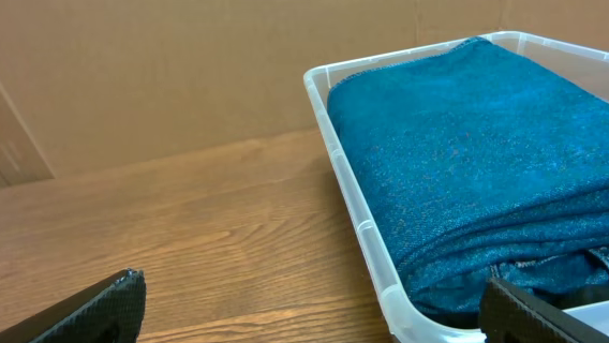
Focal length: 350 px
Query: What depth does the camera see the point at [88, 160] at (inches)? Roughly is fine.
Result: It's about 24 inches away.
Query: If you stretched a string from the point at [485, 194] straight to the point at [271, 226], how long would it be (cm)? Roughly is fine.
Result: They're about 25 centimetres apart.
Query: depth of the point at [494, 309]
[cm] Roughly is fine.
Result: Maybe 9 centimetres.
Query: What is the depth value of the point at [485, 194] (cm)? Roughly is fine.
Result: It's roughly 20 centimetres from the lens.
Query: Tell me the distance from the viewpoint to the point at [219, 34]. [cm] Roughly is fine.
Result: 54 centimetres.
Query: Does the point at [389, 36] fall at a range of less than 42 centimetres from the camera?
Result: no
